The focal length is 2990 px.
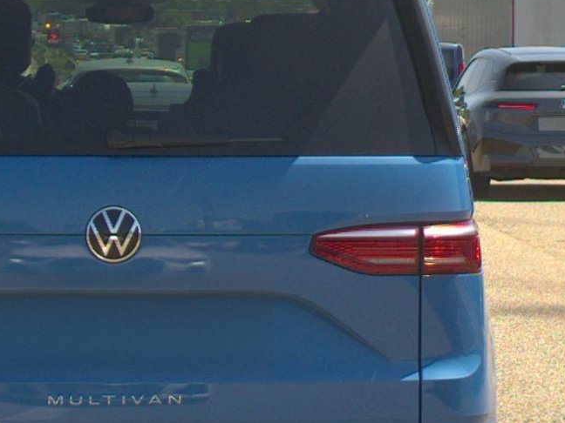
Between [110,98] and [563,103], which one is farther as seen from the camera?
[563,103]

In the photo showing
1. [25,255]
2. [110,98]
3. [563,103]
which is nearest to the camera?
[25,255]

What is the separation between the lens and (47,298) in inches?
274

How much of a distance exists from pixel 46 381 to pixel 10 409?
11cm

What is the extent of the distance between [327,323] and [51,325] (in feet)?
2.12

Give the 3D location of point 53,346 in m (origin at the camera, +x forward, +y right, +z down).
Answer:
(6.99, -0.53, 0.31)

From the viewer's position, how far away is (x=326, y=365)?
7.05m

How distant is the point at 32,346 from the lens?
6.98 meters

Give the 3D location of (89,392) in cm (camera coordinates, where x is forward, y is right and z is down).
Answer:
(696, -45, 42)

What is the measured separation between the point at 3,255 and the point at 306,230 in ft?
2.33

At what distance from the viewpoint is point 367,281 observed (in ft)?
22.9

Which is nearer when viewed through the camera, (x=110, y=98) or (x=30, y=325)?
(x=30, y=325)

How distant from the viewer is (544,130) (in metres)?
32.8

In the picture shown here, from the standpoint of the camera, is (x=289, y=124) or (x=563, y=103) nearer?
(x=289, y=124)

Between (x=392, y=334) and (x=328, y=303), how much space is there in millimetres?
173

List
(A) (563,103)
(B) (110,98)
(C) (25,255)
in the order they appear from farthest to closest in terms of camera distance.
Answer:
(A) (563,103) > (B) (110,98) > (C) (25,255)

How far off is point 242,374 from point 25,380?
508 mm

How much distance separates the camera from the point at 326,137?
702 cm

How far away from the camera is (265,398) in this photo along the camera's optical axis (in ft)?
23.0

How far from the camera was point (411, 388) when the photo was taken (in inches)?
277

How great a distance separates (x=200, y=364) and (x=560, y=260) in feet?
51.4

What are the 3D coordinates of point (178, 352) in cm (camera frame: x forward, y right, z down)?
(710, -25, 33)

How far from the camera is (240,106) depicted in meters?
7.22
